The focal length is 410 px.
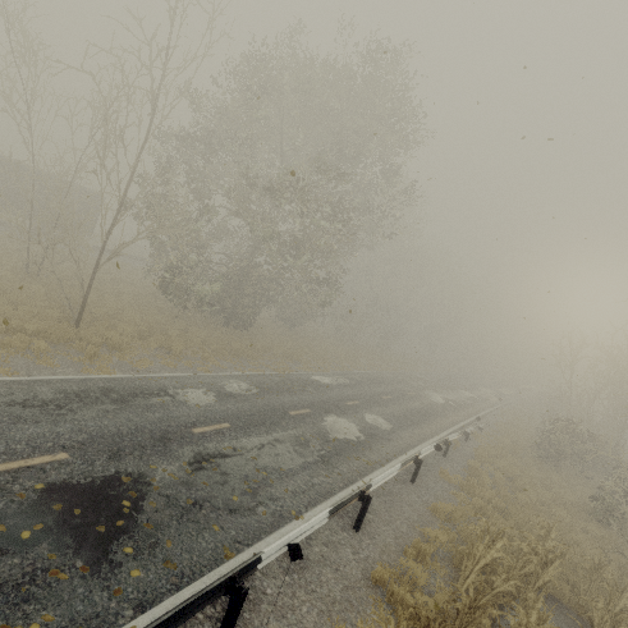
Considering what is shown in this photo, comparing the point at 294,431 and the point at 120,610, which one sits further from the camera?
the point at 294,431

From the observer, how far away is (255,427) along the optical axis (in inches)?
518

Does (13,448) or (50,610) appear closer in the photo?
(50,610)

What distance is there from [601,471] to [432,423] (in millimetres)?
12665

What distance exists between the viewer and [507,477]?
20420mm

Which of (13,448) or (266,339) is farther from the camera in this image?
(266,339)

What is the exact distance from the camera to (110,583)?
19.9 ft

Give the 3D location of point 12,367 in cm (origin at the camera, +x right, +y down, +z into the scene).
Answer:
(-844, 148, 1088)

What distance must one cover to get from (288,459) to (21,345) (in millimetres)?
8774

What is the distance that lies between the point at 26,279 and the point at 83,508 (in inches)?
671

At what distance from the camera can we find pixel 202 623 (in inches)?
251

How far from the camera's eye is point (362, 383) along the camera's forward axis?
2656 cm

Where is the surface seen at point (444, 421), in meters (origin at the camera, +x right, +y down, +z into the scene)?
(7.50, 6.14, 25.54)

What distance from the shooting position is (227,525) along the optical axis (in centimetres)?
838

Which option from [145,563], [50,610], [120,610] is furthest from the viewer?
[145,563]

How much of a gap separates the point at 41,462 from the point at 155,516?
2.38 meters

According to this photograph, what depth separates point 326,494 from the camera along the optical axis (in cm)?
1133

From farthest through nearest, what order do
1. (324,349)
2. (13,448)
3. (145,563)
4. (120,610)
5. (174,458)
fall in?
(324,349)
(174,458)
(13,448)
(145,563)
(120,610)

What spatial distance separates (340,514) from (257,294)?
19027mm

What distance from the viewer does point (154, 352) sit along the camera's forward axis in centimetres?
1692

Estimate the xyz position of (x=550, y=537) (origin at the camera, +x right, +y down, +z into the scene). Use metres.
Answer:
(6.36, 6.00, 12.44)

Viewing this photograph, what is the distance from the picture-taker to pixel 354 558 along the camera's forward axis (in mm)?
9561
